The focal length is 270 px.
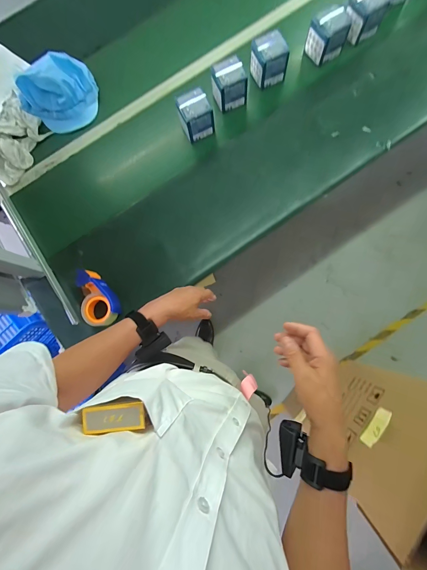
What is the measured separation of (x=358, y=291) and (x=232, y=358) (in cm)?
72.9

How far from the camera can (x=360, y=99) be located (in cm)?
87.6

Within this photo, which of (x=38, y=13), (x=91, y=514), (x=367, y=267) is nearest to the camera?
(x=91, y=514)

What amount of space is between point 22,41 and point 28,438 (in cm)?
150.3

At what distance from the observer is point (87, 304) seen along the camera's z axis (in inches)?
28.42

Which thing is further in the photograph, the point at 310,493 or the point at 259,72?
the point at 259,72

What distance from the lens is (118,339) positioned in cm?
46.1

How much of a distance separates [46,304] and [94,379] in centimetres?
48.4

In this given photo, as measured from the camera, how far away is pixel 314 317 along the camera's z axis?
4.445 ft

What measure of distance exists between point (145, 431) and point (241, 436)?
0.548 feet

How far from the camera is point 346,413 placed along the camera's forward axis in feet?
2.474

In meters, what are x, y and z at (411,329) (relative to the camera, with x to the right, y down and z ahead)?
(0.998, 0.225, 1.361)

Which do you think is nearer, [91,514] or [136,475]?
[91,514]

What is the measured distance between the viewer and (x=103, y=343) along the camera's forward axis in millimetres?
444

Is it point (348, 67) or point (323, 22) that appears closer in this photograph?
point (323, 22)

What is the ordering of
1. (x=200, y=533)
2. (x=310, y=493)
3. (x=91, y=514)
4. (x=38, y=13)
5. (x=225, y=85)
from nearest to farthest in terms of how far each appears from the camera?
1. (x=91, y=514)
2. (x=200, y=533)
3. (x=310, y=493)
4. (x=225, y=85)
5. (x=38, y=13)

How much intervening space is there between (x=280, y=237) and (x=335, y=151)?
1.550 ft

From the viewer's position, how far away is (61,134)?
0.902m

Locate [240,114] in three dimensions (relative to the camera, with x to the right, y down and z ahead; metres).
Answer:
(0.087, -0.553, 0.873)

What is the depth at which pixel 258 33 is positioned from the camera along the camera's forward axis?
908 millimetres

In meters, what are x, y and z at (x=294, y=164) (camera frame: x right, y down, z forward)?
(0.236, -0.352, 0.787)

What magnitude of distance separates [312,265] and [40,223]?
1.238 m

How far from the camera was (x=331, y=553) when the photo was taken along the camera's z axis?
12.39 inches
